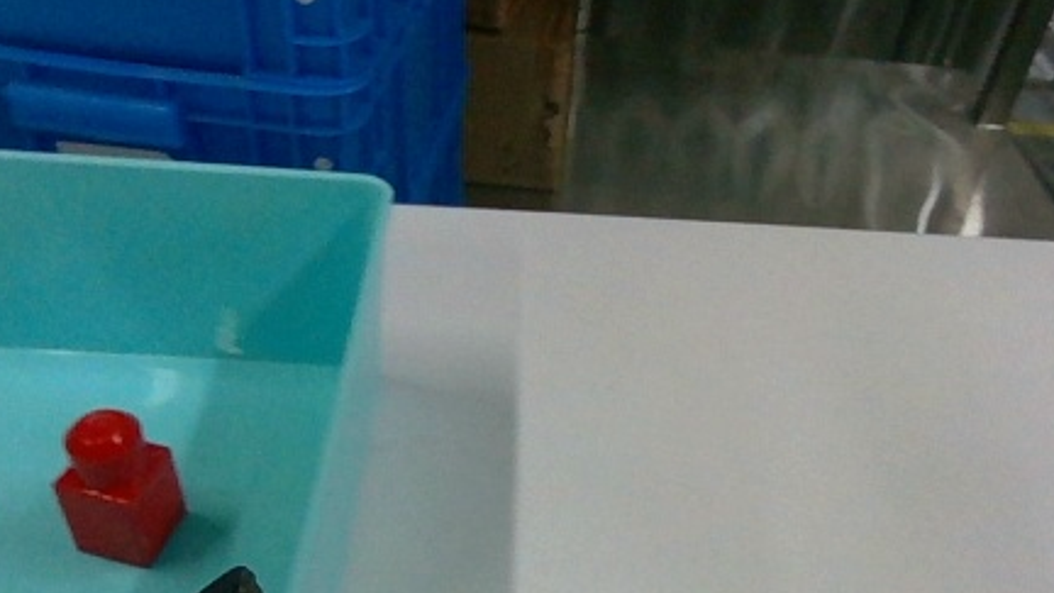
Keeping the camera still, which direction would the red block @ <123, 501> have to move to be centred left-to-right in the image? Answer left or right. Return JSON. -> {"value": "right"}
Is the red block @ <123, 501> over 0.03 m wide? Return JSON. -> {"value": true}
